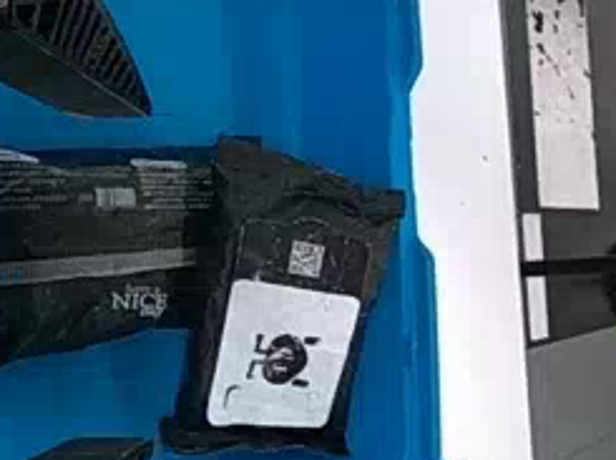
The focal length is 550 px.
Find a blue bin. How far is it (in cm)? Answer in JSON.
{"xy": [275, 56], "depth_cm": 28.6}
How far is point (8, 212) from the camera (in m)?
0.179
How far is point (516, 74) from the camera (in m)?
1.737
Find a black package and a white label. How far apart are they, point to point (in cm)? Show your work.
Black package: pixel (305, 224), depth ≈ 22.3 cm
White label: pixel (290, 325), depth ≈ 23.0 cm
Gap across the image ≈ 4.2 cm
Depth gap = 23.0 - 22.3 = 0.7 cm
Straight-line distance = sqrt(gap across the image^2 + depth gap^2) = sqrt(4.2^2 + 0.7^2) = 4.3 cm
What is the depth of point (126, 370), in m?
0.239
